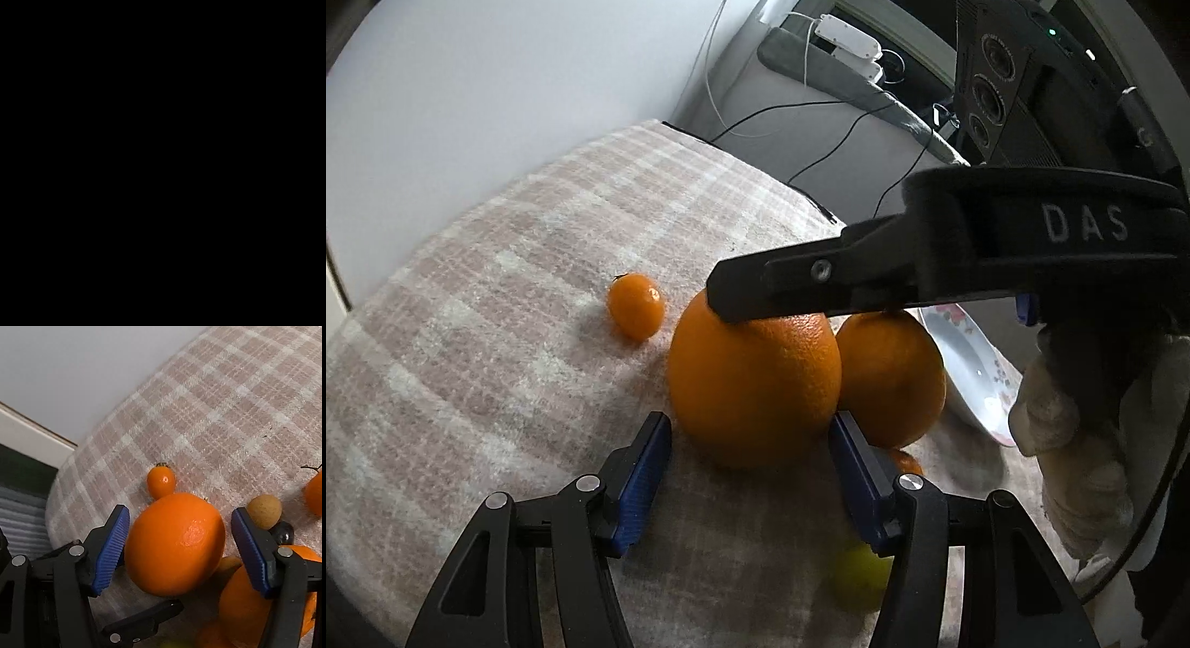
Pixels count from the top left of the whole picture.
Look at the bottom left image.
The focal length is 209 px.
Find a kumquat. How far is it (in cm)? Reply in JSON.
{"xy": [162, 480], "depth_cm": 17.0}
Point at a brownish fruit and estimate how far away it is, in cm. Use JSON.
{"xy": [264, 514], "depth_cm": 13.6}
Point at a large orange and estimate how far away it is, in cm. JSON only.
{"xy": [173, 544], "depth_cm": 10.8}
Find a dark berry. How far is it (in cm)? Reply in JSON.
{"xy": [283, 532], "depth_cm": 12.8}
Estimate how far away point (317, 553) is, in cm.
12.6
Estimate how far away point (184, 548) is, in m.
0.107
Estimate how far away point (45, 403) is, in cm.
19.9
